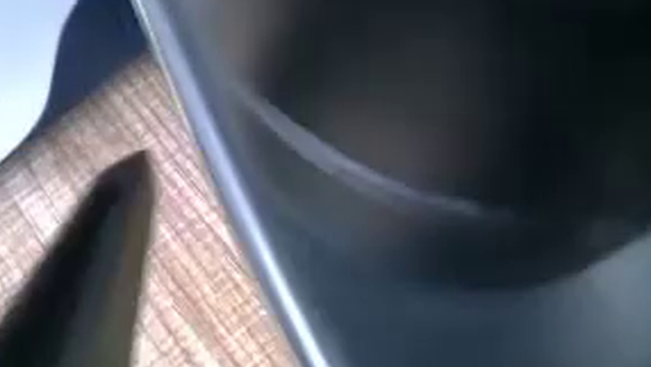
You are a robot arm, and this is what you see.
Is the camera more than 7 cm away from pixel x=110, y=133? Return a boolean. True
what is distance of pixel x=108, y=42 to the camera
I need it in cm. Its depth is about 14.3 cm.
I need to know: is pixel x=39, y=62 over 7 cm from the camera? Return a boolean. True
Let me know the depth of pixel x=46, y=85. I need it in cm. Close to 14.0 cm.
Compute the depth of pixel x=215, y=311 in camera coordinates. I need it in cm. About 14.6 cm from the camera.
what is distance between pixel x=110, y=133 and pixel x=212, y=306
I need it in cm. I'd say 4.2 cm.
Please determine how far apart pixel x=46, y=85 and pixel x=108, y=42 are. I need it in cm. Just about 1.4 cm.
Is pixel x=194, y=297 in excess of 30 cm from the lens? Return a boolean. False
